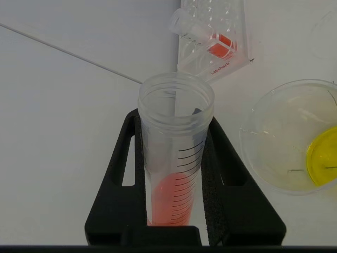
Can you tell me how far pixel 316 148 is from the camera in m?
0.257

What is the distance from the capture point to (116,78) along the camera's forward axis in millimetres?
427

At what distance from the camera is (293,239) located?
0.912 feet

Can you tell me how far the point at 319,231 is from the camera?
261 mm

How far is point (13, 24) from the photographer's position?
0.334 metres

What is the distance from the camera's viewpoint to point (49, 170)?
0.314m

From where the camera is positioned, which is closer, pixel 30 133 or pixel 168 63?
pixel 30 133

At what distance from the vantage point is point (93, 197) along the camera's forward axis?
0.341 meters

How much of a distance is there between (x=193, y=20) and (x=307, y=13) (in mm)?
154

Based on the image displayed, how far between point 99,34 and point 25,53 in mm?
141

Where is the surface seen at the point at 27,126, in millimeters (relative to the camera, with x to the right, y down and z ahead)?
(-207, 0, 314)

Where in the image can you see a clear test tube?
(173, 148)

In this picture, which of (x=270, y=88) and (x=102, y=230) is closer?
(x=102, y=230)

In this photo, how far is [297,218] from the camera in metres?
0.280

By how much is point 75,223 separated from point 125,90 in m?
0.243

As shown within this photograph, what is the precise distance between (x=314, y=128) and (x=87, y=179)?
0.313 metres

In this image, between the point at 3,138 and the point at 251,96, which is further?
the point at 251,96

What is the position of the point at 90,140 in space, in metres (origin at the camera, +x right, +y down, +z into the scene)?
(-0.129, 0.023, 0.363)
